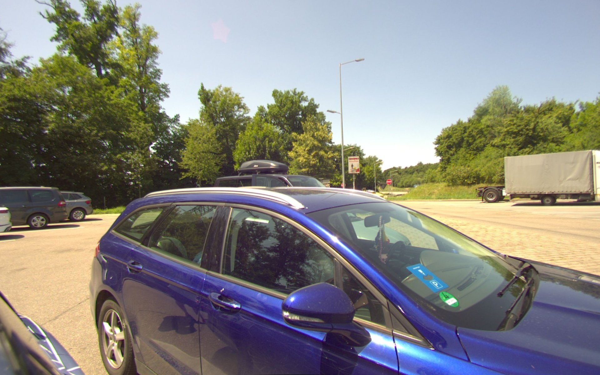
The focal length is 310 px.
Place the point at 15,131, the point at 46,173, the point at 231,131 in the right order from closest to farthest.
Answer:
the point at 15,131
the point at 46,173
the point at 231,131

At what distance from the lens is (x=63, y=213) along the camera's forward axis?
1333 cm

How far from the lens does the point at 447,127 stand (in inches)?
2010

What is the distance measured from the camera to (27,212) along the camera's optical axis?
1236 centimetres

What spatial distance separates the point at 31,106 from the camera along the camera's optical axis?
944 inches

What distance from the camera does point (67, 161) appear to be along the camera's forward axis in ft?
78.0

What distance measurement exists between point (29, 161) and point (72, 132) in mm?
3460

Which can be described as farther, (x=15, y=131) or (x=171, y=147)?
(x=171, y=147)

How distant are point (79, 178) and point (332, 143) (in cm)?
2182

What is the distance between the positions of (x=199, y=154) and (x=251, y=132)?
645cm

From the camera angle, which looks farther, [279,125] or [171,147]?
[279,125]

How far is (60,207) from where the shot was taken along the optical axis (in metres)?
13.2

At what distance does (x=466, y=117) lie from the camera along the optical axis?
4939 centimetres

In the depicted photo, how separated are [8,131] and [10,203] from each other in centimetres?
1262

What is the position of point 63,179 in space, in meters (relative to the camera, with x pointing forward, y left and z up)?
(23.37, 17.37, 0.50)

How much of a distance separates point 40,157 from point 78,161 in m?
2.41

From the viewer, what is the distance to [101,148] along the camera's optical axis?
27776 millimetres

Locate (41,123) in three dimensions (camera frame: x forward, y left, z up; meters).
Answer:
(26.50, 21.57, 5.16)

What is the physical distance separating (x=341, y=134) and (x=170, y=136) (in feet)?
77.2

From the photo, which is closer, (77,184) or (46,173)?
(46,173)

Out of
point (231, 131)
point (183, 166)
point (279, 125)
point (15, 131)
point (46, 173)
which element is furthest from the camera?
point (279, 125)

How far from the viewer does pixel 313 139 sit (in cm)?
2426

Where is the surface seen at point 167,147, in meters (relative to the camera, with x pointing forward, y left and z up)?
(38.75, 15.97, 4.70)
